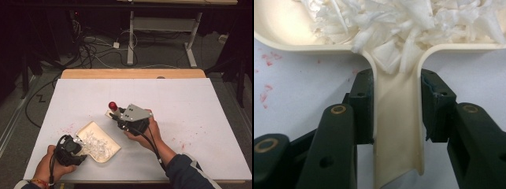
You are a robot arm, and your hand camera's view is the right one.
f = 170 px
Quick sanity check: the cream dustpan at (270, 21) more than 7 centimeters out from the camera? Yep.
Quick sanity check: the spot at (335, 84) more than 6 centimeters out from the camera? Yep.
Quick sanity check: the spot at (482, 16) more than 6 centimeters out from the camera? Yep.
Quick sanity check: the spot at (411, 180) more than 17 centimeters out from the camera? Nope.
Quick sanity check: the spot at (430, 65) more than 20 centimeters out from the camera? Nope.
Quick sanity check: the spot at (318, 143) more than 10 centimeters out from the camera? Nope.
